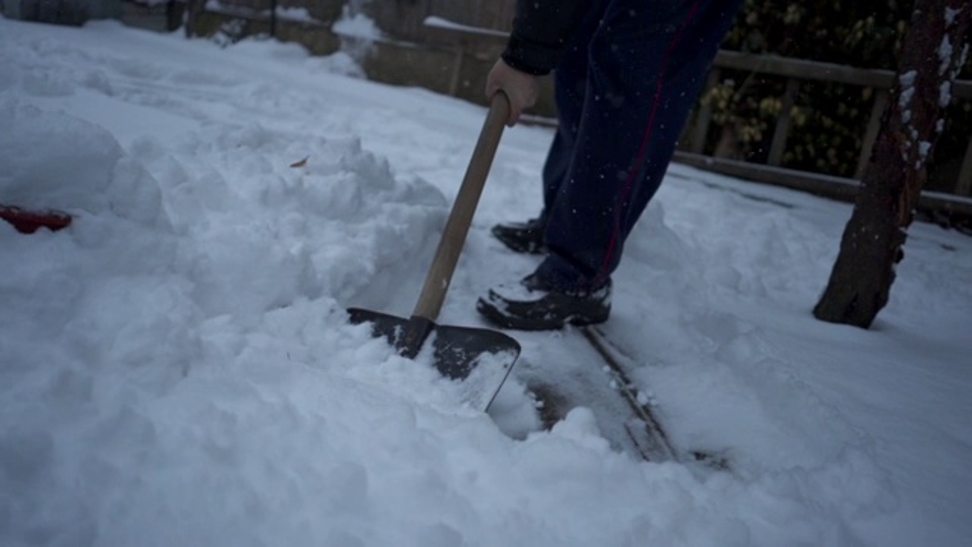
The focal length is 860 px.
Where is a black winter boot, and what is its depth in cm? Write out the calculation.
Pixel: (544, 306)
Opposite edges: (476, 306), (609, 306)
Size in pixels = 609 - 476 = 133 px
True size ≈ 30.5 cm
Distance from the camera = focal length × true size / size in pixels = 860 × 30.5 / 133 = 197.2 cm
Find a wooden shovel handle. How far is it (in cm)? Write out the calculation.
Pixel: (463, 213)
Opposite edges: (424, 316), (503, 94)
Size in pixels = √((503 - 424)² + (316 - 94)²) = 236 px
True size ≈ 50.1 cm
Distance from the camera = focal length × true size / size in pixels = 860 × 50.1 / 236 = 182.6 cm
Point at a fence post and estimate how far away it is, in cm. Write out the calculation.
Pixel: (871, 132)
Opposite edges: (858, 180), (883, 90)
Size in pixels = √((883 - 858)² + (180 - 90)²) = 93 px
True size ≈ 42.6 cm
Distance from the camera = focal length × true size / size in pixels = 860 × 42.6 / 93 = 393.9 cm
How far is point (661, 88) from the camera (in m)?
1.902
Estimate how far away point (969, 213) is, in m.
3.745
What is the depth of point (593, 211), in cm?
198.1
